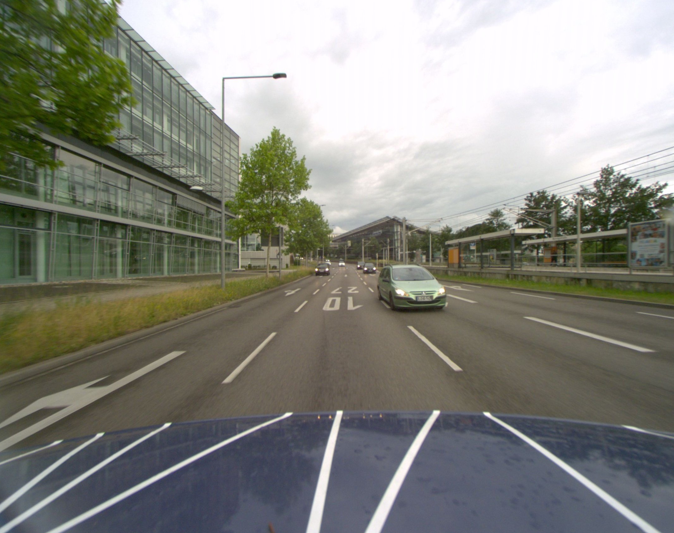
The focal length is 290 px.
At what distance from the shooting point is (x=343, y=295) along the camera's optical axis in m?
15.7

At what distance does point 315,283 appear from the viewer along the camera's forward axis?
83.9 ft

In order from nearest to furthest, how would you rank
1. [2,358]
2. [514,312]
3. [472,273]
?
[2,358] → [514,312] → [472,273]

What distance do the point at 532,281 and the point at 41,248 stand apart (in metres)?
27.8

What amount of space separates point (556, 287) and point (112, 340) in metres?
18.3

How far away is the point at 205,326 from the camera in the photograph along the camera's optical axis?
27.7ft

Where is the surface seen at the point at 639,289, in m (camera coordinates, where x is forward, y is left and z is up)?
(11.34, -12.11, -0.94)

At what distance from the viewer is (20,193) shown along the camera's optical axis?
2254 centimetres

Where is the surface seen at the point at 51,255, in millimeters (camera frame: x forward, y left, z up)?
(15896, 15633, 611)

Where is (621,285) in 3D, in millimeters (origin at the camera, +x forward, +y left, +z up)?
(12054, -12100, -820)

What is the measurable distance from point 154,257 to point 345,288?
1612 cm

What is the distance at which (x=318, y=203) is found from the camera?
145ft

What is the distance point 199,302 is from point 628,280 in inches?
685

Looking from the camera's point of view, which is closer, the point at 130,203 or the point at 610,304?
the point at 610,304

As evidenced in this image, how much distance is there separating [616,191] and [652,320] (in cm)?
3637

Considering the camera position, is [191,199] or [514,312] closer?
[514,312]

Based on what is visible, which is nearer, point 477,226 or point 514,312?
point 514,312

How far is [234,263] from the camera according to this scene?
39819 mm

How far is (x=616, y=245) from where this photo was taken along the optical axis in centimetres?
3810

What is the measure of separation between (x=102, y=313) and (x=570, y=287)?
19113 mm

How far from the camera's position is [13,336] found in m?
5.44

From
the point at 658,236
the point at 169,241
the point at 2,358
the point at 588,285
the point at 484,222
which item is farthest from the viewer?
the point at 484,222

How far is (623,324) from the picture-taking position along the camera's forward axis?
7051 mm
